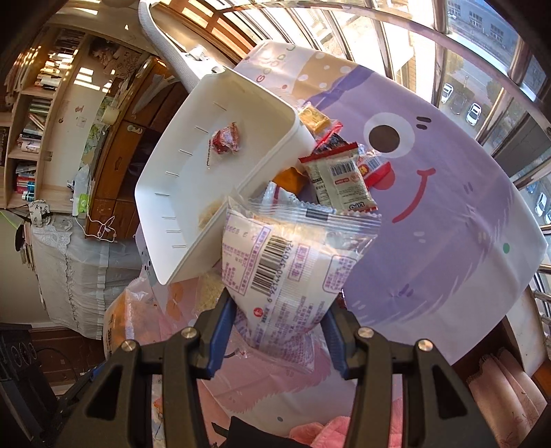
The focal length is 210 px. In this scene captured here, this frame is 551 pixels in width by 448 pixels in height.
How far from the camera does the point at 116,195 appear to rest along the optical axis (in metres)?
0.968

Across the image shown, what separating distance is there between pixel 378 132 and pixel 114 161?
118.5cm

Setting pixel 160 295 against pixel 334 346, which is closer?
pixel 334 346

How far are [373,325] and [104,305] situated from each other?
201.5 cm

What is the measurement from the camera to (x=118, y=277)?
1292 mm

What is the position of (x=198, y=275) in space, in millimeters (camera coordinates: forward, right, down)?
(311, -121, 59)

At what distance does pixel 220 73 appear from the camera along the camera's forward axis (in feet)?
0.890

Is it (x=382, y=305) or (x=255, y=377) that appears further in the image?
(x=255, y=377)

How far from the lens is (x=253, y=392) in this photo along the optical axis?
29.6 centimetres

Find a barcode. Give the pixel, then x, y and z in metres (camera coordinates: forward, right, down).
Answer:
[271,265], at (0.086, -0.002, 0.012)

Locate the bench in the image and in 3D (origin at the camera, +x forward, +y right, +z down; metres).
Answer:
(447, 206), at (0.169, 0.185, -0.033)

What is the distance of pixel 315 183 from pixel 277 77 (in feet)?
0.771

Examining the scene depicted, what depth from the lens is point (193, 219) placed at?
37.3 cm

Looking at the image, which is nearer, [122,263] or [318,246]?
[318,246]

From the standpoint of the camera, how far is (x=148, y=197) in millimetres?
382

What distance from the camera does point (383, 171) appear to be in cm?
20.6

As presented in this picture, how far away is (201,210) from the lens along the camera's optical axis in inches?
14.23

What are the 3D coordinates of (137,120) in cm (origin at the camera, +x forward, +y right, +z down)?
(74.9, -68.1, -57.3)

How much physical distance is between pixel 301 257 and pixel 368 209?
15.3cm
